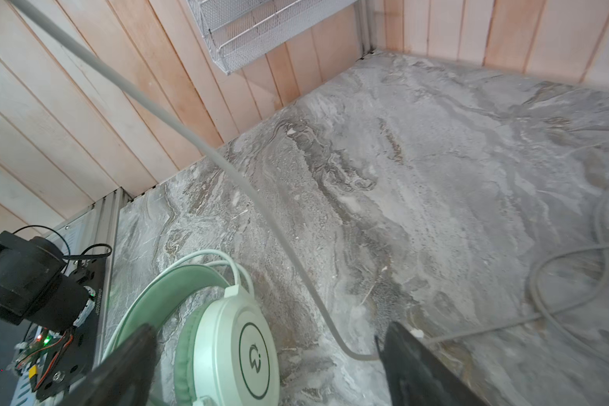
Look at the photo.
Input: How far do I need to slide sideways to line up with the mint headset at [236, 347]? A rough figure will do.
Output: left 21mm
Input: Suppose you drive the end effector forward by 100mm. Would you still come up short of the mint headset at [236, 347]?
Output: no
Input: in the cam frame, jaws up or down toward the mint headset at [236, 347]
Output: down
